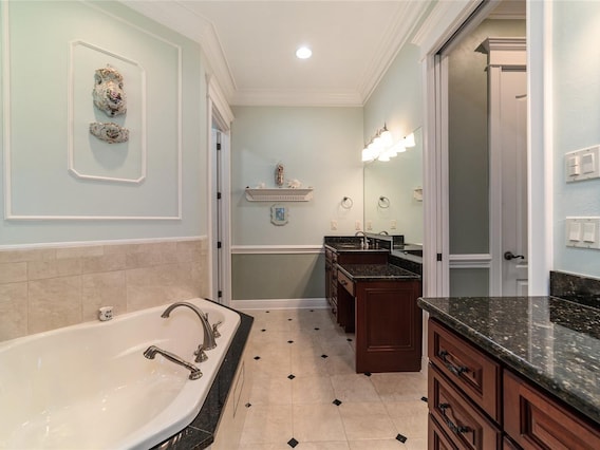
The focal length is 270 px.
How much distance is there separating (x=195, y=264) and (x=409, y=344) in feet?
6.04

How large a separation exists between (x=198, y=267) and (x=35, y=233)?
3.35ft

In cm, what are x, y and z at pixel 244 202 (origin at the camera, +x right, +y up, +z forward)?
(-74, 30, 355)

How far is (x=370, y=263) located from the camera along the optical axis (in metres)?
2.75

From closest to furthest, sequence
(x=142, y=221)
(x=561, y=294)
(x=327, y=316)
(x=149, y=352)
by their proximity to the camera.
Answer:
(x=561, y=294), (x=149, y=352), (x=142, y=221), (x=327, y=316)

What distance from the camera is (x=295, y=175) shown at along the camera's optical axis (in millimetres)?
3607

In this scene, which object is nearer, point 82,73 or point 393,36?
point 82,73

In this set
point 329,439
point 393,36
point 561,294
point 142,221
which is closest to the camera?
point 561,294

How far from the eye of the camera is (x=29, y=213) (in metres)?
1.49

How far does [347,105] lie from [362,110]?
0.75ft

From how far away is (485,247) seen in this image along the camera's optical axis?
2.06 meters

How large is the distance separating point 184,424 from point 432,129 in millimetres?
2222

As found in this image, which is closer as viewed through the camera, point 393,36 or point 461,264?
point 461,264

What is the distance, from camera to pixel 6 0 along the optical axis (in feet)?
4.68

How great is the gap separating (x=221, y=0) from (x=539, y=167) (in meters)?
2.35

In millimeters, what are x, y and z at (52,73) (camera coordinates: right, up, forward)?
(-1471, 899, 1562)

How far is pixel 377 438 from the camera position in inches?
59.5

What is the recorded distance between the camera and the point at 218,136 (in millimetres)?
3381

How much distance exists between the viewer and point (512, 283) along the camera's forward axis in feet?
6.81

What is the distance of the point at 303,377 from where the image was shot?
2077 mm

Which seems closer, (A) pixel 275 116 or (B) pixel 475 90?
(B) pixel 475 90

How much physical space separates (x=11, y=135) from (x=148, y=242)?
93 centimetres

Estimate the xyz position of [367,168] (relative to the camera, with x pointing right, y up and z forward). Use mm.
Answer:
(885, 749, 3560)
